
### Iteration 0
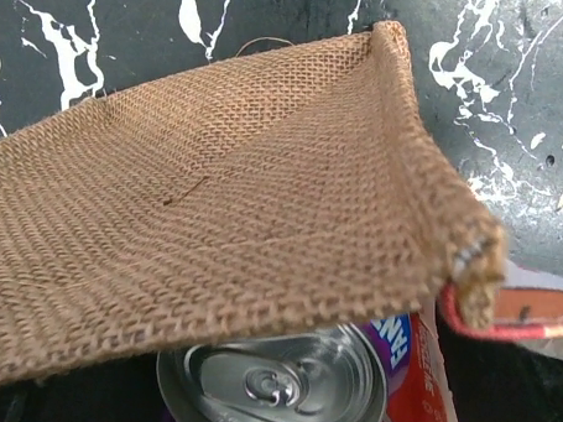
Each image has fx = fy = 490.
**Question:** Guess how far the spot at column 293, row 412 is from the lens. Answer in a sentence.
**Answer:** That's 0.111 meters.

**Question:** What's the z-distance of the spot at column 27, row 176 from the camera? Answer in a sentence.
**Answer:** The camera is 0.140 meters from the spot at column 27, row 176.

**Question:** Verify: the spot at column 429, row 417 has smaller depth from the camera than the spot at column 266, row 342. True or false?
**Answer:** False.


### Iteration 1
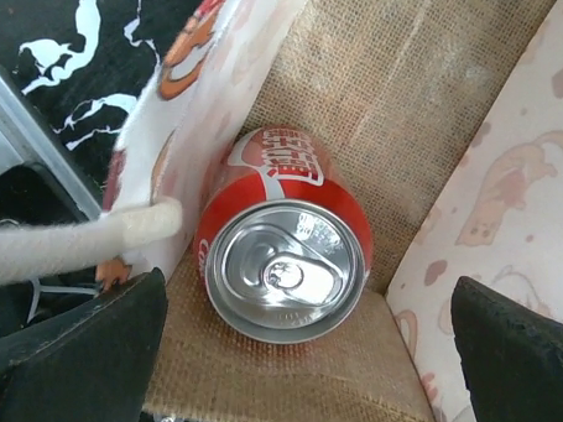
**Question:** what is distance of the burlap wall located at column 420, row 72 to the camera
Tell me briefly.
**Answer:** Depth: 0.248 meters.

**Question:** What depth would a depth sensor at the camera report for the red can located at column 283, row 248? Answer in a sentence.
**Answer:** The camera is 0.159 meters from the red can located at column 283, row 248.

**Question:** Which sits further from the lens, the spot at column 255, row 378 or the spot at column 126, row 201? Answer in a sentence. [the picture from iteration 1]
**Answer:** The spot at column 255, row 378, it's more distant.

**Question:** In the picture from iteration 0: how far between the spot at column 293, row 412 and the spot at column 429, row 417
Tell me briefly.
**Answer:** Around 0.073 meters.

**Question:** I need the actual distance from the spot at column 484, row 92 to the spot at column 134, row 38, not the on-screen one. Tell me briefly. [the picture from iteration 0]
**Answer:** Roughly 0.140 meters.

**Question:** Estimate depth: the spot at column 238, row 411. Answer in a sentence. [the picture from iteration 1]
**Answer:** It's about 0.132 meters away.

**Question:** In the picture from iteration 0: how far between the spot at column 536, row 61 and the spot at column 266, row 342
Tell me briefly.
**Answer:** Somewhere around 0.146 meters.

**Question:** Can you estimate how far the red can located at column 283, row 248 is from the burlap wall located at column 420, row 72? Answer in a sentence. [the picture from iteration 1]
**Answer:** They're about 0.141 meters apart.

